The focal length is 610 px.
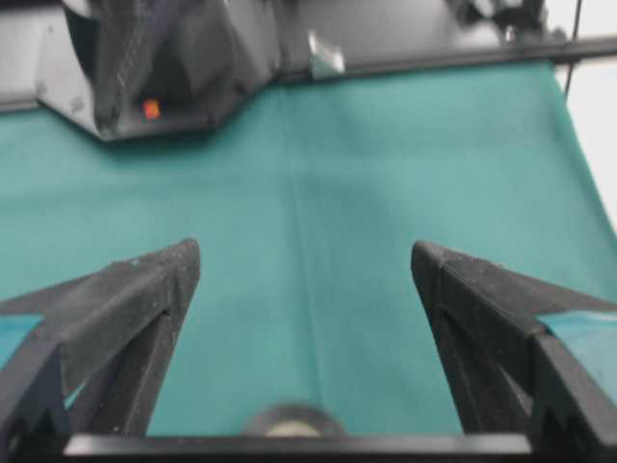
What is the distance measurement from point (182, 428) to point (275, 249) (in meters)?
0.14

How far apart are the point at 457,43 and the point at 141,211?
1.095ft

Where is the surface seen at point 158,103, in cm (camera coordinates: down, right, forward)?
(-10.1, -11.6, 50.3)

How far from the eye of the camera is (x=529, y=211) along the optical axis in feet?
1.52

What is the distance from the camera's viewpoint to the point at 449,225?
0.46m

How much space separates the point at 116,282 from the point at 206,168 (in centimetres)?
37.9

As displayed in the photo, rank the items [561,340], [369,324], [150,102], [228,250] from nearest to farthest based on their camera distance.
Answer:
[561,340] < [369,324] < [228,250] < [150,102]

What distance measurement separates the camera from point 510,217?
460 millimetres

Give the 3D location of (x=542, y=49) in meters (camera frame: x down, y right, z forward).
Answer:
(-0.163, 0.223, 0.562)

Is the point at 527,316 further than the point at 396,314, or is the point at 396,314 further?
the point at 396,314

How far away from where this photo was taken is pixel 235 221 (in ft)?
1.51

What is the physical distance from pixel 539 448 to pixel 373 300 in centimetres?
33.1

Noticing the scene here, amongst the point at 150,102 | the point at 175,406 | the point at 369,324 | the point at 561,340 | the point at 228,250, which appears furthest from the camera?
the point at 150,102

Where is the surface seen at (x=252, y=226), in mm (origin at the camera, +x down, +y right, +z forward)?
(-1, -35, 458)

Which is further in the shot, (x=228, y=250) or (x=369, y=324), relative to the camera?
(x=228, y=250)

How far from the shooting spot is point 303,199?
1.550 ft

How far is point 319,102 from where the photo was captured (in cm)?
53.3

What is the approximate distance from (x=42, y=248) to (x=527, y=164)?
1.244 ft

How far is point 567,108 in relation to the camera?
526 millimetres

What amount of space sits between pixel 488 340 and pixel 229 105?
0.42m

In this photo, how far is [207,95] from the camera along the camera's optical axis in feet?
1.67

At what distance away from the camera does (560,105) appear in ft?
1.73

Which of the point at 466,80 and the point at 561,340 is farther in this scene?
the point at 466,80
